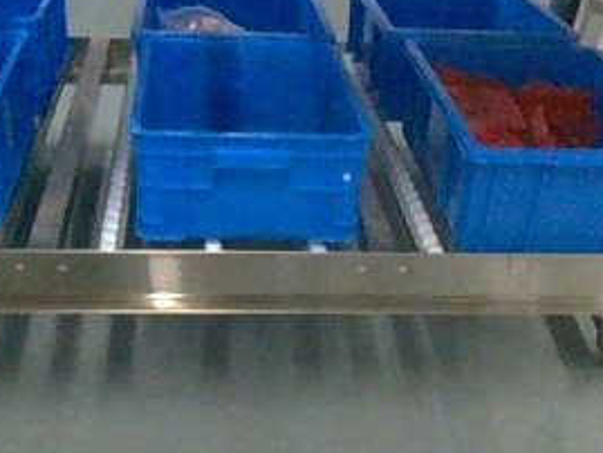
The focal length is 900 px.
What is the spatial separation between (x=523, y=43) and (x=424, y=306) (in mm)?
577

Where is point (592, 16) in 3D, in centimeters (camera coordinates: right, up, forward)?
(55.9, 39.7, 182.1)

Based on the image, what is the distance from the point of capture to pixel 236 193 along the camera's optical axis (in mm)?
1213

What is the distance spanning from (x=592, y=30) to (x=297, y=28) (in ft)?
1.902

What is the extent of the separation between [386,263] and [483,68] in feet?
1.782

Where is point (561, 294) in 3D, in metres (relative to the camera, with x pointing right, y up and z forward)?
(0.364, -0.098, 1.271)

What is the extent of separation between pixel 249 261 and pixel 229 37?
0.484 m

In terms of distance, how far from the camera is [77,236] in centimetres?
129.1

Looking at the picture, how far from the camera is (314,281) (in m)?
1.218

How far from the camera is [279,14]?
195.2 centimetres

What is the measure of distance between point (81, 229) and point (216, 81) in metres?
0.387

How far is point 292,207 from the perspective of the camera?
48.52 inches

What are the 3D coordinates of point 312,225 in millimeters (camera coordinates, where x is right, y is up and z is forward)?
(14, -1, 1251)

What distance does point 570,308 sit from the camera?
1.288 m

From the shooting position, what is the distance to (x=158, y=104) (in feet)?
5.141

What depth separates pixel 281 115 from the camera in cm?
159.8

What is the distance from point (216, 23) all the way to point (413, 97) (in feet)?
1.329

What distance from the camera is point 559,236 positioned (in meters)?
1.260
